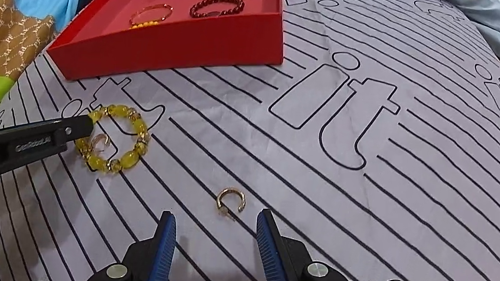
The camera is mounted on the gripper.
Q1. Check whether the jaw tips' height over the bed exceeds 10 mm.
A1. yep

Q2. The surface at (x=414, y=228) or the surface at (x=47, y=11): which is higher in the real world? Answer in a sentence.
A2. The surface at (x=47, y=11) is higher.

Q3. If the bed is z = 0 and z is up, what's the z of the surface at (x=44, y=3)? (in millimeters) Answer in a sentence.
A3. Its height is 46 mm.

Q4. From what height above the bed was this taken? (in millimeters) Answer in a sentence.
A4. The camera is at 152 mm.

